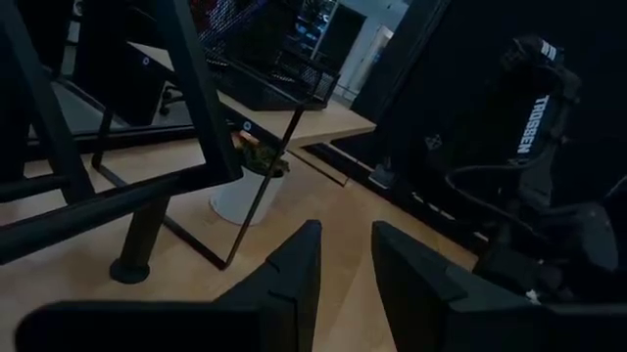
### left or right: gripper position relative to the white pot at (231, 198) in the image?
right

### Quick check: if the gripper pushes 0.2 metres straight ahead, do the fingertips stop short of the small plant at (258, 153)? (yes/no)
yes

### From the camera's view, is the small plant at (258, 153) to the left of my hand? (yes/no)
yes

